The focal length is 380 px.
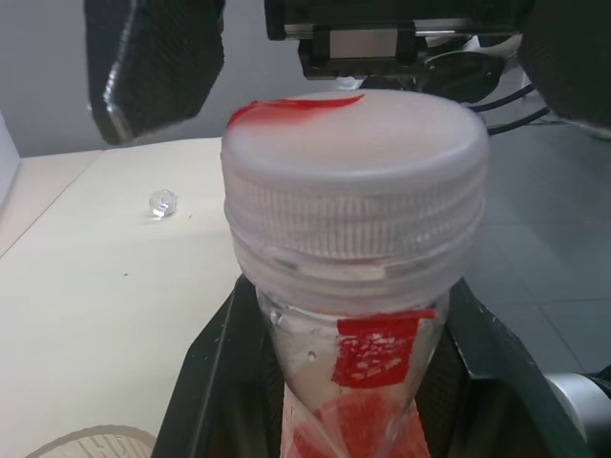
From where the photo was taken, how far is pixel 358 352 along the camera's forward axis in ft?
0.185

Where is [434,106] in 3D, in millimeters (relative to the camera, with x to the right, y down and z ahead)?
(22, -21, 64)

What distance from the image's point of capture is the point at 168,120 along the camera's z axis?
0.223ft

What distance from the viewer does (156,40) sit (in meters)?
0.065

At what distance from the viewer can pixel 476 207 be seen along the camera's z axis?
2.25 inches

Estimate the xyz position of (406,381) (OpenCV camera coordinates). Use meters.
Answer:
(0.016, 0.025, 0.061)

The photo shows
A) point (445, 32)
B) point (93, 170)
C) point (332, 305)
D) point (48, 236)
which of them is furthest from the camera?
point (93, 170)

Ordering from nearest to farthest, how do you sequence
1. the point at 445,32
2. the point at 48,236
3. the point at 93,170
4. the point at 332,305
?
the point at 332,305 < the point at 445,32 < the point at 48,236 < the point at 93,170

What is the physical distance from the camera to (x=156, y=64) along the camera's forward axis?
0.065 metres

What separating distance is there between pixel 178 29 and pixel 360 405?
0.074 m

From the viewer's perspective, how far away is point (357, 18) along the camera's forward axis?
0.100 metres

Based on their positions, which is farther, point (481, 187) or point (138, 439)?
point (138, 439)

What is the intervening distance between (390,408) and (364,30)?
0.304 ft

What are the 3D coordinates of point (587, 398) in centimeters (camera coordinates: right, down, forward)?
(22.2, 13.4, 29.4)

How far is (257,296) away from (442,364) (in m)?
0.032

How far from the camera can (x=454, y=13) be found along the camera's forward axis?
95mm

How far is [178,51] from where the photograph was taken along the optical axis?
2.78 inches

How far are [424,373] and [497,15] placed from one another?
0.083 meters

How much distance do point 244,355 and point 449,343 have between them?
32 mm

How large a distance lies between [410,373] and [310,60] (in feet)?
0.296

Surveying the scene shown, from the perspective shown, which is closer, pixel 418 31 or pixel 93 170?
pixel 418 31

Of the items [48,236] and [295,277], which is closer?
[295,277]

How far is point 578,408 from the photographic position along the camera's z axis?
284 millimetres
